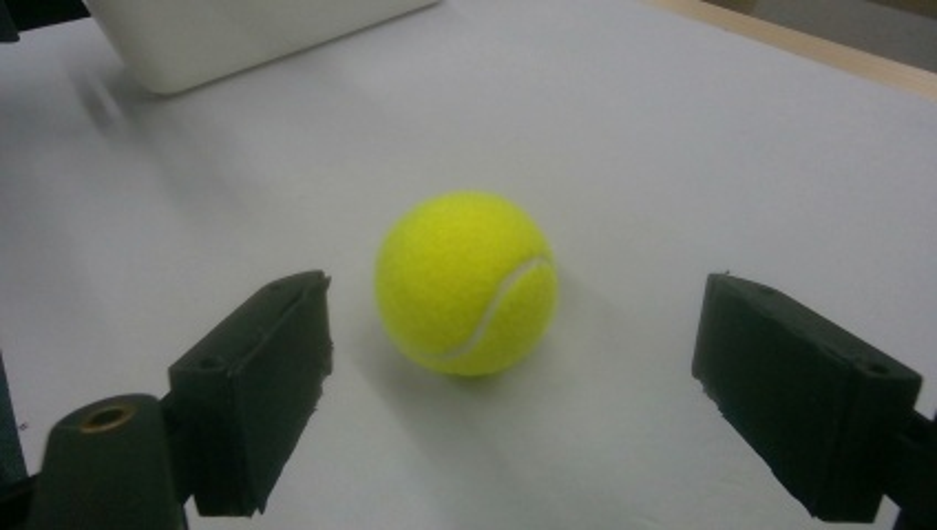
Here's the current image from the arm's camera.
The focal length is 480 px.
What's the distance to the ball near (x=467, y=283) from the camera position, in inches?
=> 5.8 inches
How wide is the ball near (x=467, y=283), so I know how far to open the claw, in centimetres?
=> 6.4 centimetres
